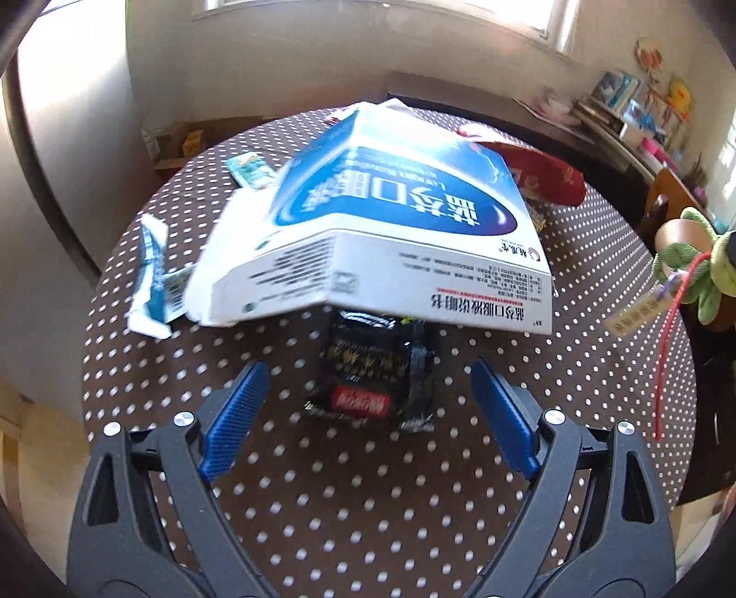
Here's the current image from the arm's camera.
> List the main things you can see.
I can see a round dotted table, a blue-and-white box, a black packet, small torn wrappers, a red package, a green plush toy, a window and a cluttered shelf.
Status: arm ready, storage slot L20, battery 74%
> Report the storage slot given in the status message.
Slot L20
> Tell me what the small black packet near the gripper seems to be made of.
Shiny plastic or foil
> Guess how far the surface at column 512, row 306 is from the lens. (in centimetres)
10.0 centimeters
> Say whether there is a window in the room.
Yes, there is a window at the top of the view.
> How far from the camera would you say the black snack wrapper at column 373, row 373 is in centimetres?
11.7 centimeters
